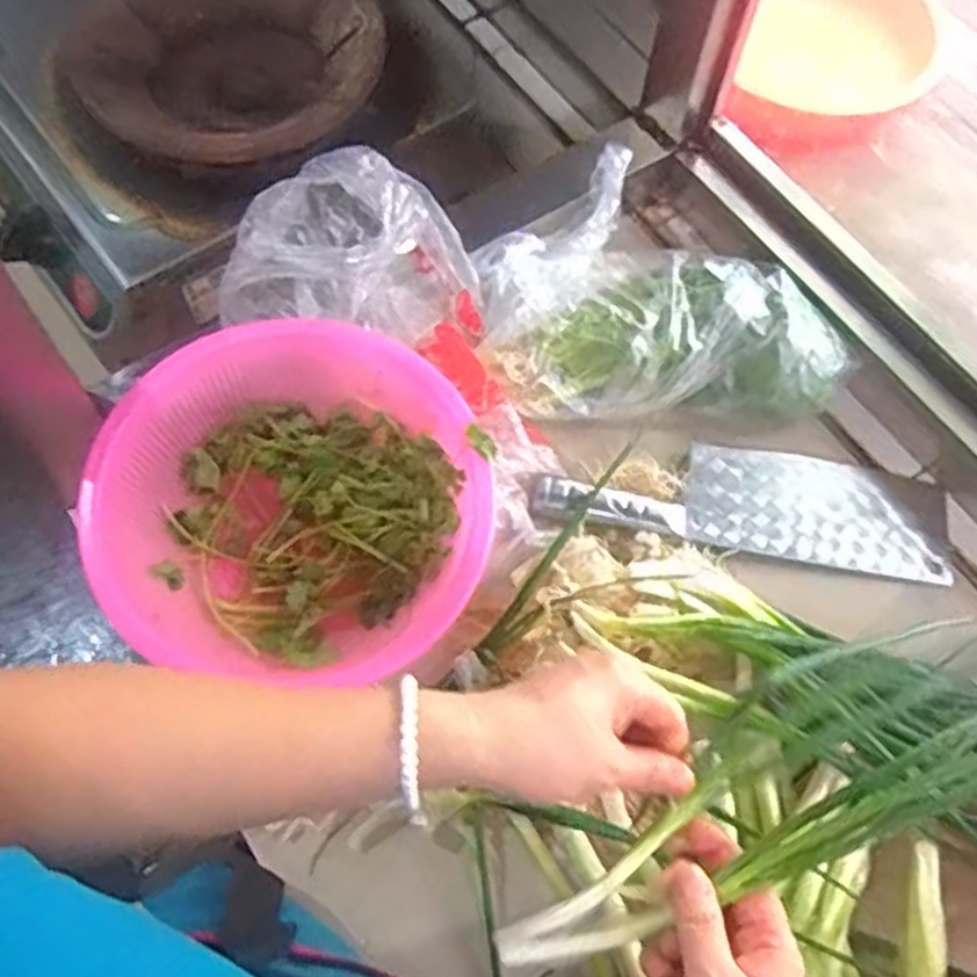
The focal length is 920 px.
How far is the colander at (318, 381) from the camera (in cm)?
59.4
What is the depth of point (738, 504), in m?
0.640
